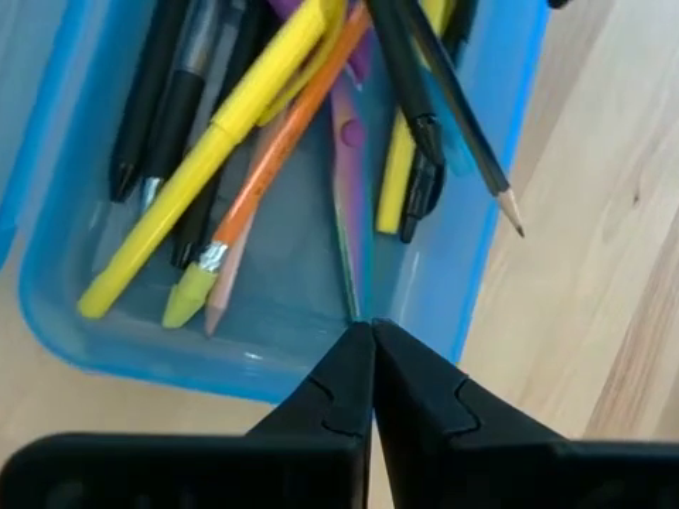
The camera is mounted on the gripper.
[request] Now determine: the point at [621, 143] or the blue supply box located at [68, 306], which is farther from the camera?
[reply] point at [621, 143]
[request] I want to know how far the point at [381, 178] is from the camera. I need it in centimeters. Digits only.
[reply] 19.4
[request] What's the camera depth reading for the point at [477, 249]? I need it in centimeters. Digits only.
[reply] 21.6
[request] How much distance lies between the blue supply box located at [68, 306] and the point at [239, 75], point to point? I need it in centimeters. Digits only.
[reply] 10.1
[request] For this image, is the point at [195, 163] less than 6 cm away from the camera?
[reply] Nope
